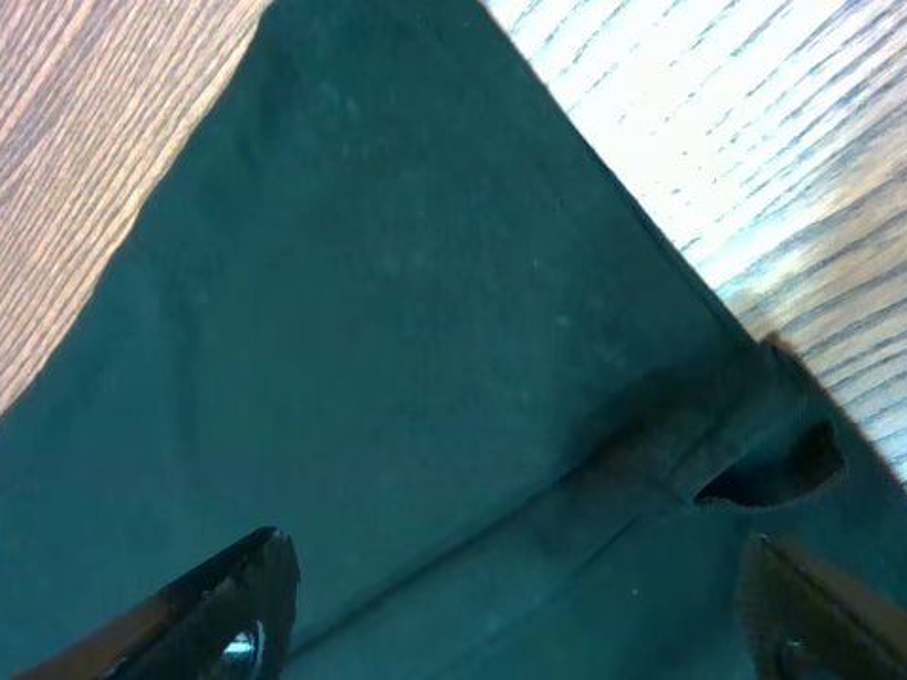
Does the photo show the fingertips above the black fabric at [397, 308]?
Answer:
no
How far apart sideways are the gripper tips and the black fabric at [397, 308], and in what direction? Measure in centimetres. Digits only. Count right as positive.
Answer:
-4
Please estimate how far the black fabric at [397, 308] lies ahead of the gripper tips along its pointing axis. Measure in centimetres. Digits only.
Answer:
12
